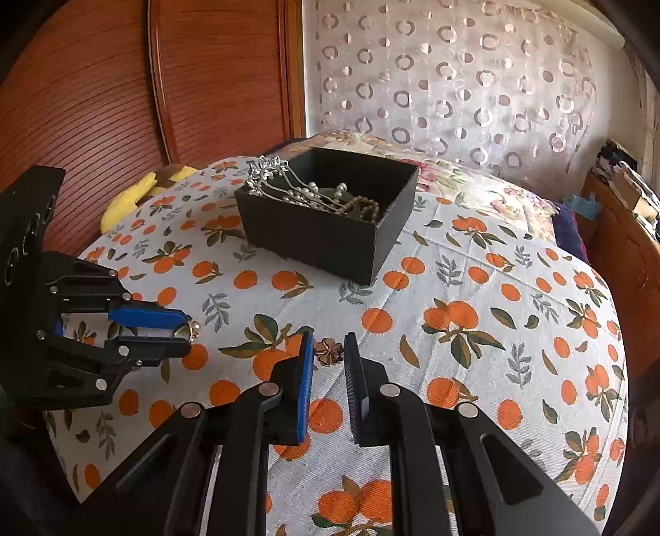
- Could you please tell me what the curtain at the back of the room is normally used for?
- It is normally used to cover a window for privacy and to soften the incoming light.
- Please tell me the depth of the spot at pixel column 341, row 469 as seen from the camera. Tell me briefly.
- About 10.4 centimetres from the camera.
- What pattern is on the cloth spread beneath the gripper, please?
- Orange fruits with leaves on white
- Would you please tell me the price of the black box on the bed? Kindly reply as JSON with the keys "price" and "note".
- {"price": null, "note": "The price can't be told from the photo."}
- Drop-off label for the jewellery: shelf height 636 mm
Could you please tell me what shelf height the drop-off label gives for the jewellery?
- The label gives a shelf height of 636 mm.
